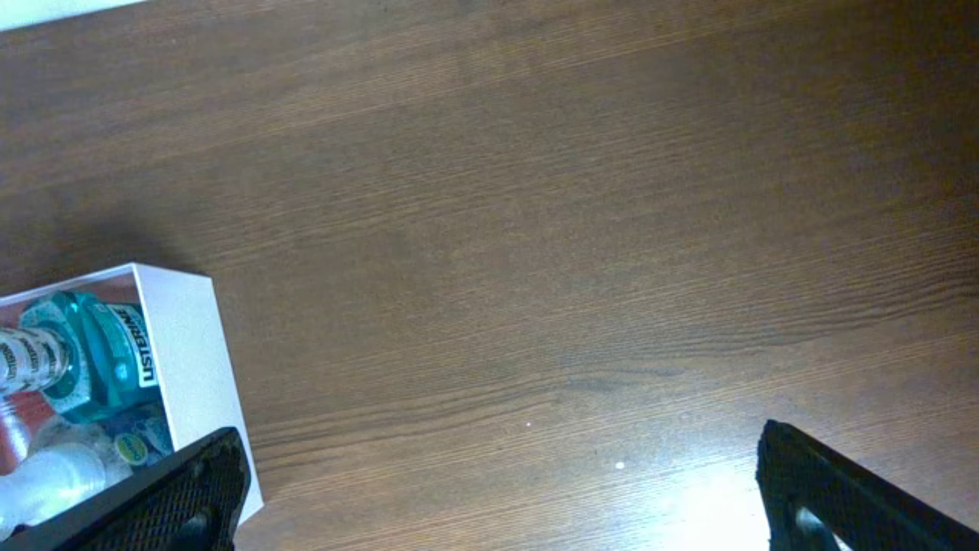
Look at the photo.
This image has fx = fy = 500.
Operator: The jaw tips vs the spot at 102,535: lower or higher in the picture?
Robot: Higher.
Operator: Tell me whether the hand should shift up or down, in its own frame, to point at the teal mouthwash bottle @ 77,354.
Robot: Down.
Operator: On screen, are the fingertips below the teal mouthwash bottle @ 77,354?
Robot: Yes.
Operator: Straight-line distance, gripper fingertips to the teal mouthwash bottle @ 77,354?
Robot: Around 29 centimetres.
